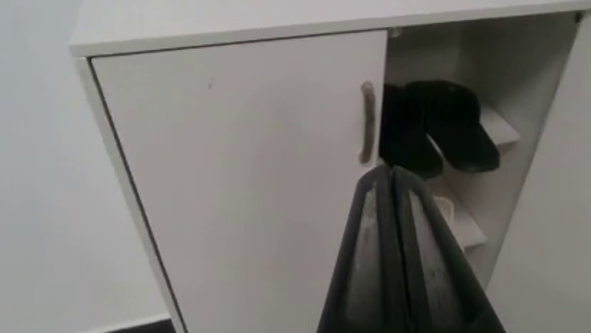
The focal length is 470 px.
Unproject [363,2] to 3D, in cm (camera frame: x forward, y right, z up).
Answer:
(45.6, 6.6, 15.6)

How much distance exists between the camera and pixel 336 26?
42.3 cm

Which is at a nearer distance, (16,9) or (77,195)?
(16,9)

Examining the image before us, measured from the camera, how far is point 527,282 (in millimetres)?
701

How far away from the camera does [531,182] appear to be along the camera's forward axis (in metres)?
0.622

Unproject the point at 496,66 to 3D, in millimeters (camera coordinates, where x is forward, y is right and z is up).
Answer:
(703, 308, 154)

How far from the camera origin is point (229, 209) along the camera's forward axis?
20.36 inches

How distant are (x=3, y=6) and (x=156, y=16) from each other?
0.323 metres

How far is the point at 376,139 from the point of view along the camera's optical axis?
0.504 m

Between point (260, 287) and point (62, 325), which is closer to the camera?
point (260, 287)

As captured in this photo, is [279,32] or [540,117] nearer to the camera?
[279,32]

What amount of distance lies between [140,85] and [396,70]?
19.29 inches

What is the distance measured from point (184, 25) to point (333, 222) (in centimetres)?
27.5

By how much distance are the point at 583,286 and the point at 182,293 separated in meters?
0.554

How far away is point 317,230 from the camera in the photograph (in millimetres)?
570

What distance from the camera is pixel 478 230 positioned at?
806 mm

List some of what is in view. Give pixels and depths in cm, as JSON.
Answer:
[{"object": "door handle", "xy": [369, 120], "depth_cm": 48.4}]

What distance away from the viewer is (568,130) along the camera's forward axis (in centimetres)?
55.6
